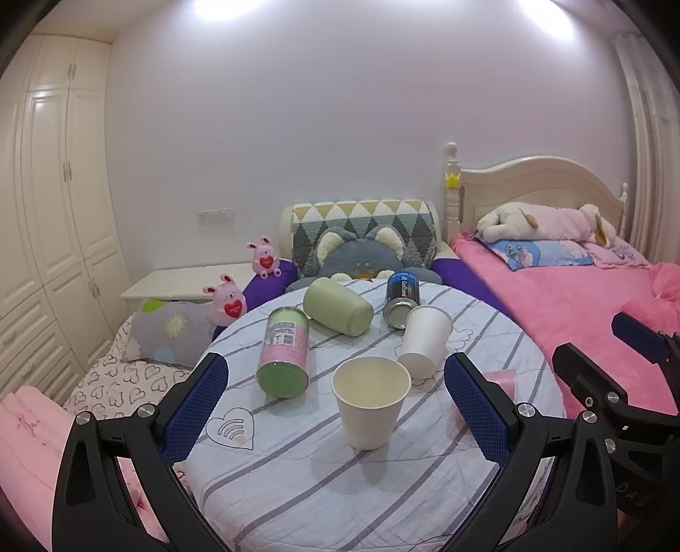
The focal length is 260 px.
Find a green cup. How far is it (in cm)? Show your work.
Position in the image: (337, 306)
Opposite edges: (306, 292), (370, 324)
Apparent size = sqrt((370 - 306)^2 + (324 - 292)^2) = 72 px
True size: about 11.8 cm
Distance = focal length * true size / apparent size = 260 * 11.8 / 72 = 42.6 cm
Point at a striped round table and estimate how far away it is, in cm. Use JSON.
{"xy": [322, 480], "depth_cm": 19.6}
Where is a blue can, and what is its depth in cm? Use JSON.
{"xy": [402, 299], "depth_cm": 39.9}
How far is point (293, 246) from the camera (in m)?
1.16
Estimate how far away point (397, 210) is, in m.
1.14
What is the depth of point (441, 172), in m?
1.14
